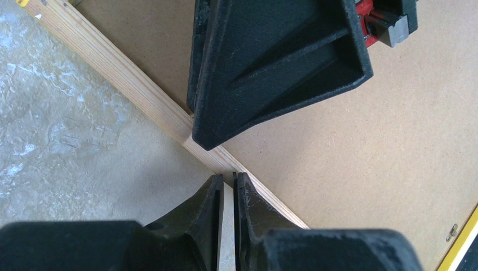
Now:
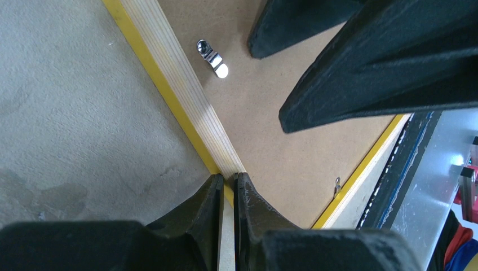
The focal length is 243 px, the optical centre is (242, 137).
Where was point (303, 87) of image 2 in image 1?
moved
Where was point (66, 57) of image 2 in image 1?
[167, 188]
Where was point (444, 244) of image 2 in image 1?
out of view
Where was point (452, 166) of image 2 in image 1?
out of view
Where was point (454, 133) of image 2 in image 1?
out of view
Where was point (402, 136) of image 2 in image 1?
out of view
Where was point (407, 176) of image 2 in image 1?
out of view
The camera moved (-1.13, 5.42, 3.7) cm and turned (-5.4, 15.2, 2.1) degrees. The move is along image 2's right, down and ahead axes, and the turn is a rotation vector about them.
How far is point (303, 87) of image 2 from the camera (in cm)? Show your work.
In image 1: it moved, so can't triangulate
Estimated depth ≈ 9.1 cm
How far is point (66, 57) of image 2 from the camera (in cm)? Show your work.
In image 1: (167, 188)
Lens distortion: small
Without the rotation = (167, 188) rotated by (5.4, -15.2, -2.1) degrees = (92, 174)
Shift in y = 174 - 57 = 117 px
Pixels from centre = 174 - 137 = 37 px
Depth = (focal length · move down - pixels from centre · move ahead) / shift = (243 · 5.42 - 37 · 3.7) / 117 = (1317.06 - 136.9) / 117 = 1180.16 / 117 = 10.1 cm
